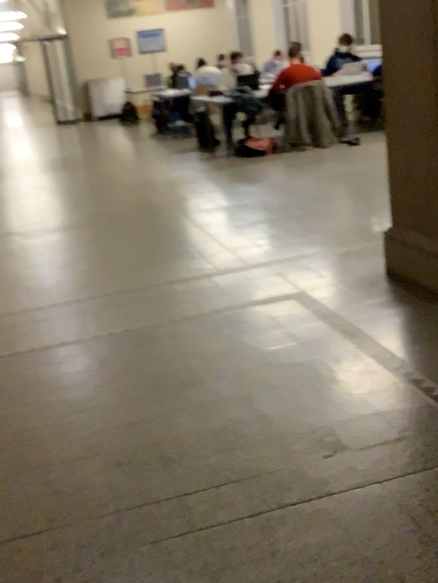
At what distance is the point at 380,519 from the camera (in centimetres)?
226

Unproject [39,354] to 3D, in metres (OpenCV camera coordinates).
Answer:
(-0.90, 0.31, 3.85)

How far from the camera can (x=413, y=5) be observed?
359cm

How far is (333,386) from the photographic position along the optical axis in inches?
123

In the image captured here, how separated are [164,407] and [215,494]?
690 millimetres

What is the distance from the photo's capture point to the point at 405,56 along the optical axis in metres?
3.70

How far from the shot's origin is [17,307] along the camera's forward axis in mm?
4598

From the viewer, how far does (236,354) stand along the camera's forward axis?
3.56 metres

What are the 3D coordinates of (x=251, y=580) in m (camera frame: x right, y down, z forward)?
(0.08, 0.76, 2.07)

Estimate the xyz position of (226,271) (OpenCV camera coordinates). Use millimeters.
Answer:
(43, -124, 4782)

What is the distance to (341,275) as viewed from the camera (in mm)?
4434

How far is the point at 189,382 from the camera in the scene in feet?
10.9

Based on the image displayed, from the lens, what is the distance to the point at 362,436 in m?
2.72

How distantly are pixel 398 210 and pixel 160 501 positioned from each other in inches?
91.8
